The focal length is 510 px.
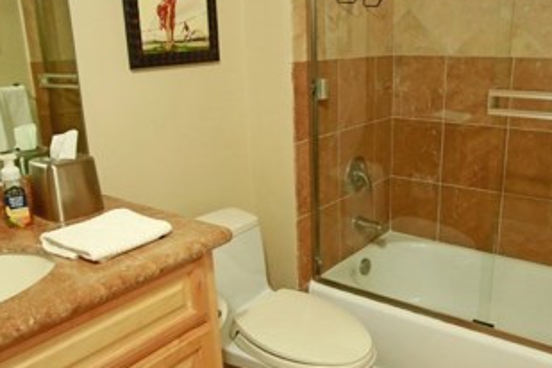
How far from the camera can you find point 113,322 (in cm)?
115

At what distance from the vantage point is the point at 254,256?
1947mm

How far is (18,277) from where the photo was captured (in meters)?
1.28

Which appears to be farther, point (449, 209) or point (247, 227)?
point (449, 209)

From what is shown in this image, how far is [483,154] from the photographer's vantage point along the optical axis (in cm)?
234

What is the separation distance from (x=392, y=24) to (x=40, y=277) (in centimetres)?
196

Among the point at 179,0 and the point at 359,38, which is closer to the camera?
the point at 179,0

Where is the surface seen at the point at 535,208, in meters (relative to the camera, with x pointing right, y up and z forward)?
(1.21, -0.11, 2.25)

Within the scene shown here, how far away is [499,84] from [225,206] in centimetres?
133

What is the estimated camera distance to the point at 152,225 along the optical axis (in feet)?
4.34

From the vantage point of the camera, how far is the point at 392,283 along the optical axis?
2.40 metres

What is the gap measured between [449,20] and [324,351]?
1617 millimetres

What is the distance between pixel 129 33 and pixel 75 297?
3.14 feet

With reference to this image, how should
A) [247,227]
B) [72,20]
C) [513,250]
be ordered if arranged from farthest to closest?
[513,250]
[247,227]
[72,20]

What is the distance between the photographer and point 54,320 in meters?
1.01

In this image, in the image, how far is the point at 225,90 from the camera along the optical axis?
2.06 m

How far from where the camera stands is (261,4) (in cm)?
199

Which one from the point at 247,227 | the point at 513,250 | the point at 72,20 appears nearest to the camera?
the point at 72,20

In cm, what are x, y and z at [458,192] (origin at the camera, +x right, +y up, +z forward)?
(91, -4, 246)

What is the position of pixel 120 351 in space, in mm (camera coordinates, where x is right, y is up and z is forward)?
(-336, -370, 1184)

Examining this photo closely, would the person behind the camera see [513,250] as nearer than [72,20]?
No

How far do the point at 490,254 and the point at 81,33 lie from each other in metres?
1.91

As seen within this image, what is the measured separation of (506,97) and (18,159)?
1.87 meters
